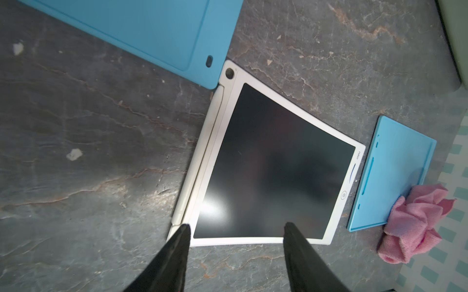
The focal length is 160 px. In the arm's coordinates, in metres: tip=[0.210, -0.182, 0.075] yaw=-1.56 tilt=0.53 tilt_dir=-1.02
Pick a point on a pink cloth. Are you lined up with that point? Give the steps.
Pink cloth: at (412, 236)
Going straight down, the gripper lands at: (204, 188)
Offset right in the image ~ 0.392 m
Offset up in the image ~ -0.167 m
Image right, in the arm's axes = (cos(yaw), sin(yaw)) = (cos(-1.56), sin(-1.56)) = (0.011, -1.000)
Image up, in the arm's axes = (-sin(yaw), cos(yaw)) = (1.000, 0.011)
Move = offset right * image right + offset up * image up = 0.392 * (0.011, -1.000) + (-0.167) * (1.000, 0.011) = (-0.163, -0.394) m
Goal = tip + move = (0.210, -0.182) + (-0.163, -0.394) = (0.047, -0.576) m
Distance to move = sqrt((-0.163)**2 + (-0.394)**2) = 0.426 m
Lined up (within 0.02 m)? 0.426 >= 0.02, so no
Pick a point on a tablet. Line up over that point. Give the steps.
Tablet: at (273, 167)
Going straight down, the gripper lands at: (204, 188)
Offset right in the image ~ 0.079 m
Offset up in the image ~ 0.005 m
Image right, in the arm's axes = (cos(yaw), sin(yaw)) = (cos(-1.56), sin(-1.56)) = (0.011, -1.000)
Image up, in the arm's axes = (-sin(yaw), cos(yaw)) = (1.000, 0.011)
Move = offset right * image right + offset up * image up = 0.079 * (0.011, -1.000) + 0.005 * (1.000, 0.011) = (0.006, -0.079) m
Goal = tip + move = (0.210, -0.182) + (0.006, -0.079) = (0.216, -0.261) m
Distance to move = sqrt(0.006**2 + (-0.079)**2) = 0.079 m
Lined up to begin with (within 0.02 m)? 0.079 >= 0.02, so no
